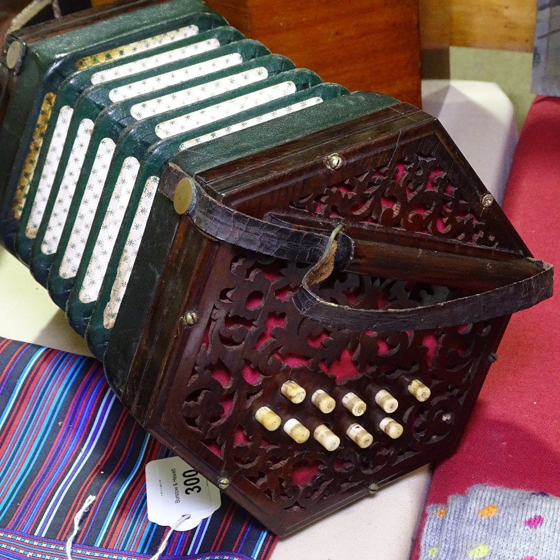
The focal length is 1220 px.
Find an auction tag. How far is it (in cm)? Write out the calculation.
Location: (178, 494)
Endpoints: (145, 471), (210, 515)
Size in pixels = √((210 - 145)² + (515 - 471)²) = 78 px
True size ≈ 3.8 cm
Distance = focal length × true size / size in pixels = 1220 × 3.8 / 78 = 59.4 cm
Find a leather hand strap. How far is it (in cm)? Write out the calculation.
Location: (340, 258)
Endpoints: (189, 216), (542, 300)
Size in pixels = √((542 - 189)² + (300 - 216)²) = 363 px
True size ≈ 14.5 cm
Distance = focal length × true size / size in pixels = 1220 × 14.5 / 363 = 48.7 cm
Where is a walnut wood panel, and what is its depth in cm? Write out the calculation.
Location: (304, 349)
Endpoints: (213, 480), (438, 127)
Size in pixels = √((438 - 213)² + (480 - 127)²) = 419 px
True size ≈ 17.7 cm
Distance = focal length × true size / size in pixels = 1220 × 17.7 / 419 = 51.5 cm
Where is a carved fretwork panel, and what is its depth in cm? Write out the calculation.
Location: (318, 362)
Endpoints: (175, 382), (477, 387)
Size in pixels = √((477 - 175)² + (387 - 382)²) = 302 px
True size ≈ 13.1 cm
Distance = focal length × true size / size in pixels = 1220 × 13.1 / 302 = 52.9 cm
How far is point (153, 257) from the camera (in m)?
0.504
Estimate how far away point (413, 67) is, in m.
0.749
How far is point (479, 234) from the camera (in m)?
0.541
